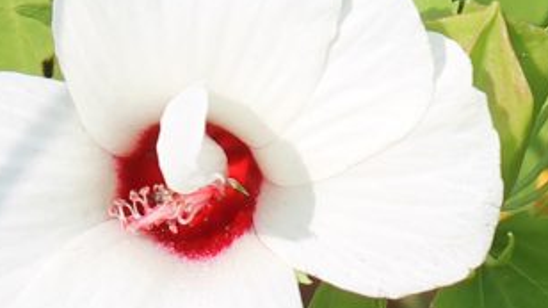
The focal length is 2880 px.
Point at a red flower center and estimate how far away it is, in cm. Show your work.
Position in the image: (187, 209)
Edges: (116, 194), (257, 202)
Size in the image = √((257 − 116)² + (202 − 194)²) = 141 px
Real size ≈ 3.1 cm
Depth = focal length × real size ÷ size in the image = 2880 × 3.1 ÷ 141 = 63.3 cm
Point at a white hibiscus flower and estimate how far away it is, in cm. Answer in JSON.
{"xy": [173, 193], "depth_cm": 63.0}
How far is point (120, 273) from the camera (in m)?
0.623
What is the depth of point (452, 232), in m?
0.597
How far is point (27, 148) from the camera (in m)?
0.615
